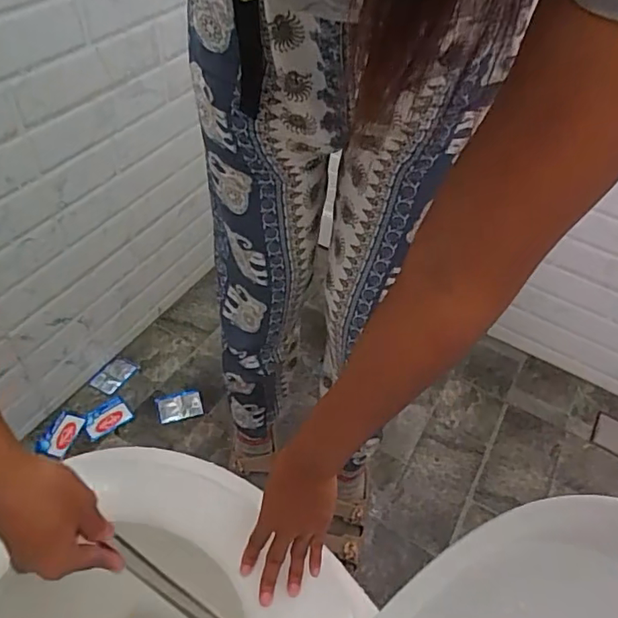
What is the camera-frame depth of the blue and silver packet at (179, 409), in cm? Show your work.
Opposite edges: (157, 412), (201, 401)
Real size across the line of sight ≈ 9.5 cm
Size in the image = sqrt((201 - 157)^2 + (412 - 401)^2) = 45 px
Focal length ≈ 530 px
Depth = focal length * real size / size in the image = 530 * 9.5 / 45 = 111.9 cm
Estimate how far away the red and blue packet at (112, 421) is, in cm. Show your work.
Opposite edges: (86, 433), (127, 405)
Real size across the line of sight ≈ 10.0 cm
Size in the image = sqrt((127 - 86)^2 + (433 - 405)^2) = 50 px
Depth = focal length * real size / size in the image = 530 * 10.0 / 50 = 106.0 cm
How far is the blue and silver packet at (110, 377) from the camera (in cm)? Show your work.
Opposite edges: (97, 390), (129, 360)
Real size across the line of sight ≈ 9.4 cm
Size in the image = sqrt((129 - 97)^2 + (390 - 360)^2) = 44 px
Depth = focal length * real size / size in the image = 530 * 9.4 / 44 = 113.2 cm
